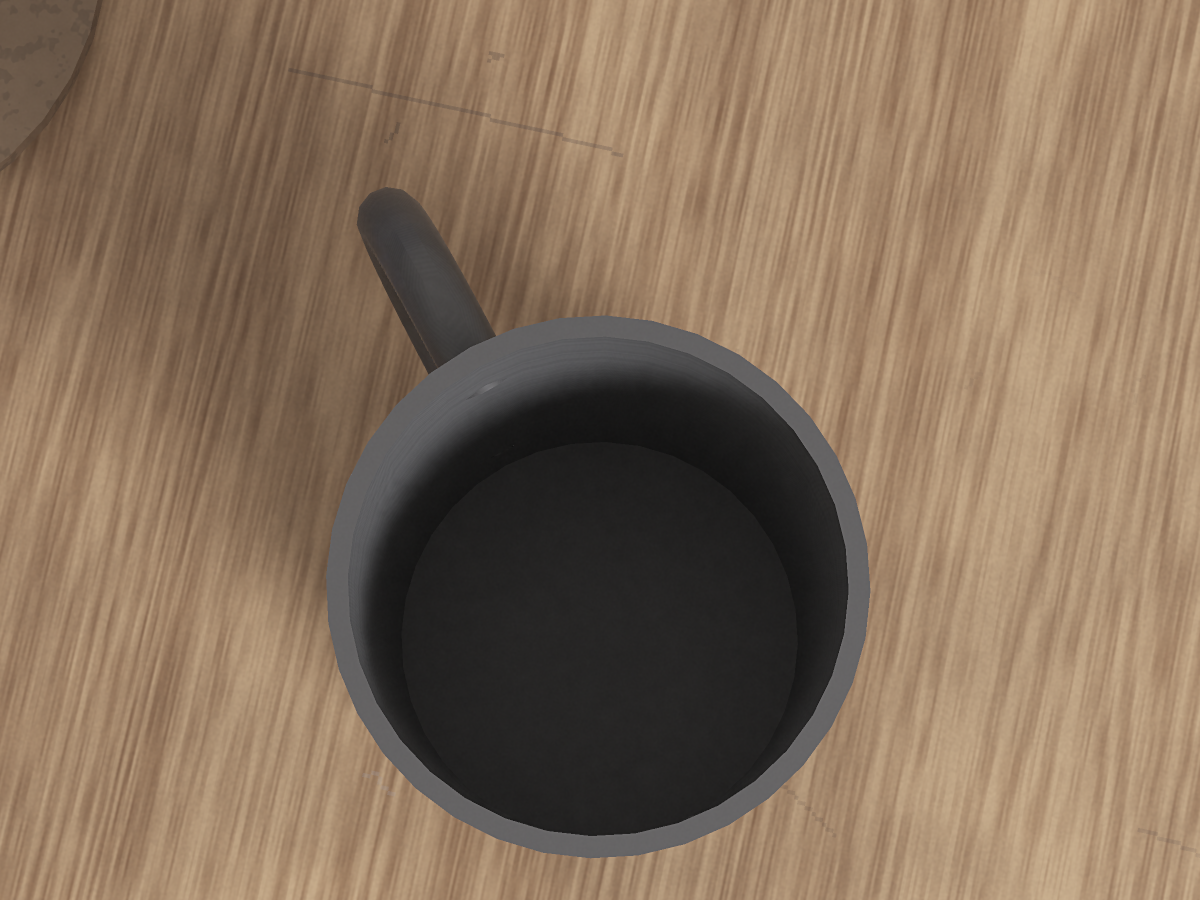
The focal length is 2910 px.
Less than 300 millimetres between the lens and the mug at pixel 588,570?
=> Nope
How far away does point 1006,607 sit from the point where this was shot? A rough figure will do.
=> 512 millimetres
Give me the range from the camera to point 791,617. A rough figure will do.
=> 508 millimetres
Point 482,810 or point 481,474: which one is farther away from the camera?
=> Point 481,474
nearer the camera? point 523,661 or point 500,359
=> Point 500,359
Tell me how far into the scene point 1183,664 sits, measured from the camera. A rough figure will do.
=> 511 millimetres
